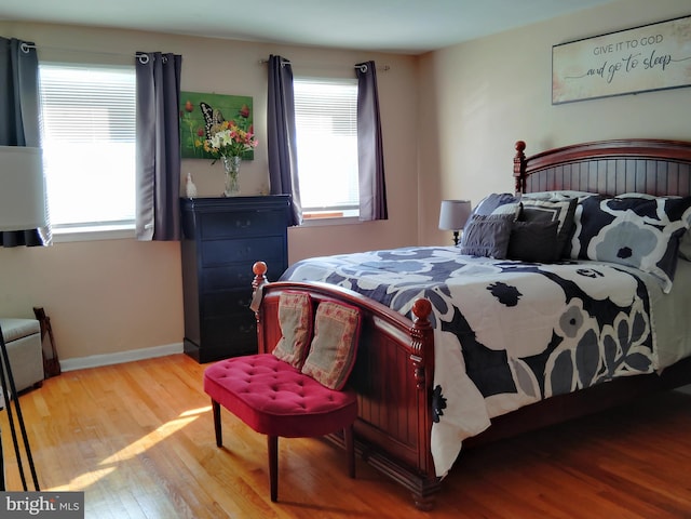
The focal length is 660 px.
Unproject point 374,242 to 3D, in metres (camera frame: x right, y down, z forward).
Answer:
(0.26, -0.15, 5.91)

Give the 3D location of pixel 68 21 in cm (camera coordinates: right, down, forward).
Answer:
(-185, -159, 439)

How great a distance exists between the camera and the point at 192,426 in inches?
138

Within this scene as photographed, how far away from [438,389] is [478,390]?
0.67 ft

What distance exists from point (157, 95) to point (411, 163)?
7.72 ft

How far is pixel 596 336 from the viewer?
303 cm

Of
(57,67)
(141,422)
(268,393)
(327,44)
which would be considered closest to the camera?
(268,393)

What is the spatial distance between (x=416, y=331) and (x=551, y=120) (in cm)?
273

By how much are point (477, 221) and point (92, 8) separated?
2713 millimetres

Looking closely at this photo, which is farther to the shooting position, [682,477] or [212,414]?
[212,414]

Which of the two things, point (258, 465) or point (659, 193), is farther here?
point (659, 193)

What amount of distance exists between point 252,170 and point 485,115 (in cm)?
190

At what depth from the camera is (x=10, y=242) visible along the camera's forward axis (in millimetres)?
4320

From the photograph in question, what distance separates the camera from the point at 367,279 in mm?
3096

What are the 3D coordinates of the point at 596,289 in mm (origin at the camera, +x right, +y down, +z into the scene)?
(1176, 139, 3086)

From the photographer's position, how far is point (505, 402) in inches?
107

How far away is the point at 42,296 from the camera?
4.55 metres

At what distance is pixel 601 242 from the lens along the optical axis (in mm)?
3566

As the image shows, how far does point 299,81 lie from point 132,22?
1434mm

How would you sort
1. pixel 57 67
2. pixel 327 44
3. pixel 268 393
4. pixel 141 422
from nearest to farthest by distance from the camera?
pixel 268 393 → pixel 141 422 → pixel 57 67 → pixel 327 44

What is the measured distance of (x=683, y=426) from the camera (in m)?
3.39

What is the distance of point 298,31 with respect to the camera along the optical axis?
4.84 m

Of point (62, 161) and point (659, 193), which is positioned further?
point (62, 161)
